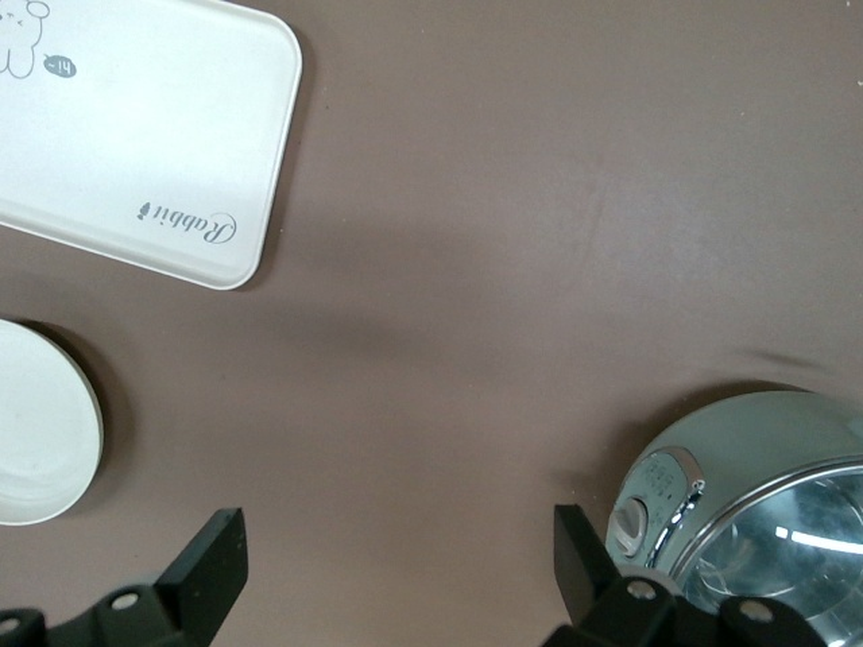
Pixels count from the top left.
What distance along the pointing axis separates the jaws from the tray at (x=144, y=108)?
Close to 29.1 cm.

In end-effector terms, how much left/right and up/down until the tool tip points at the tray at (x=144, y=108)?
Go 22.6 cm to the left and 20.7 cm up.

